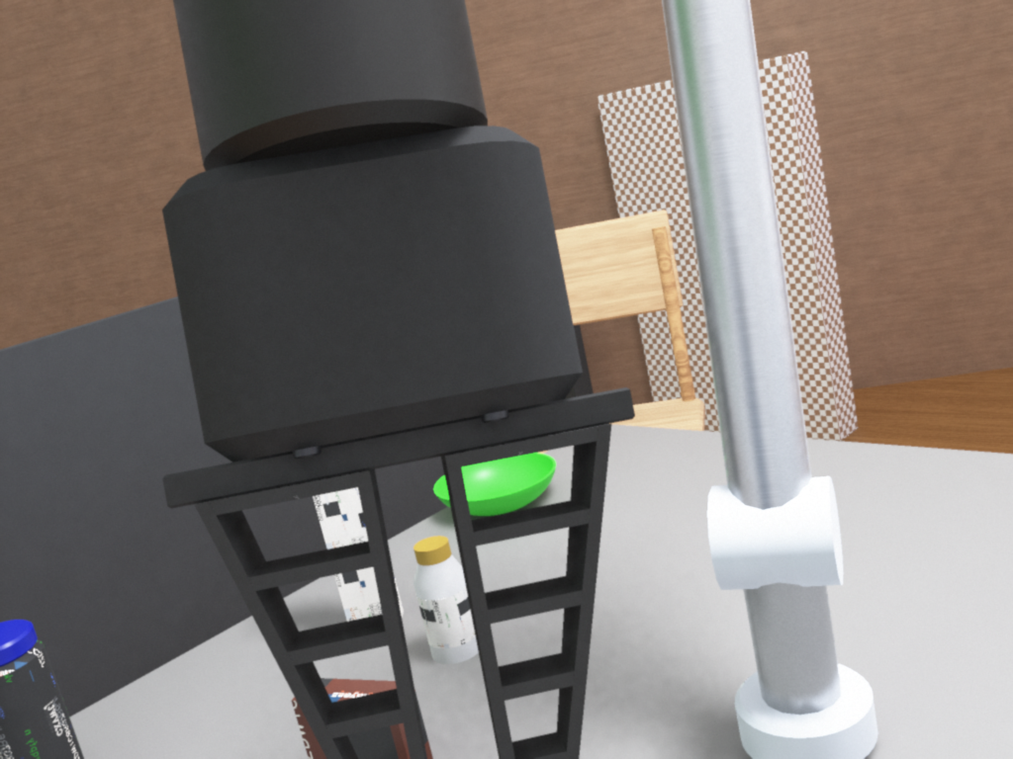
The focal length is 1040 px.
* **range to the bottle near 443,602 (feet):** 2.8
* **range to the bowl near 503,482 (feet):** 4.1
* **range to the spot at 123,397 (feet):** 4.1
